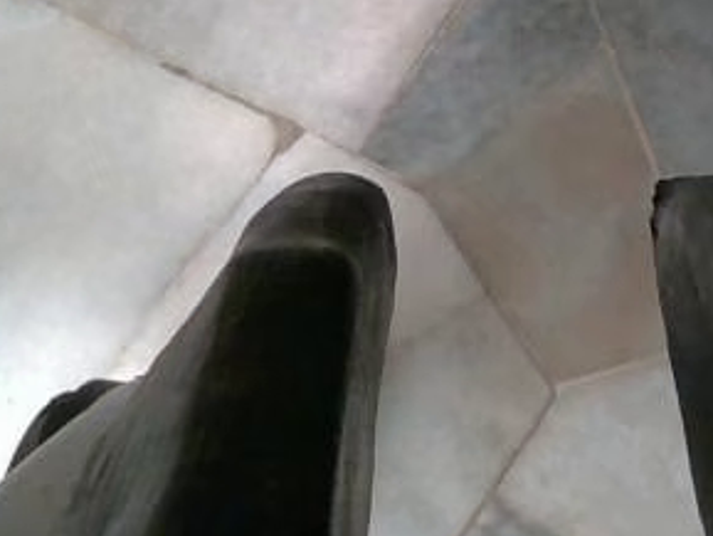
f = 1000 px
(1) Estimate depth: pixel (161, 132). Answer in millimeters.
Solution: 634 mm
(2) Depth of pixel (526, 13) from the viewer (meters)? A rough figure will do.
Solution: 0.62 m
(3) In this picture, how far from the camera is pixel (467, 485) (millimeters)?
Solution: 665 mm
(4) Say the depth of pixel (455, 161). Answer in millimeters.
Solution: 635 mm
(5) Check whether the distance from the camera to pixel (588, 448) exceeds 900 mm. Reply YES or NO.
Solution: NO
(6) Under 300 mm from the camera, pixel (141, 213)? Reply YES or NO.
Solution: NO
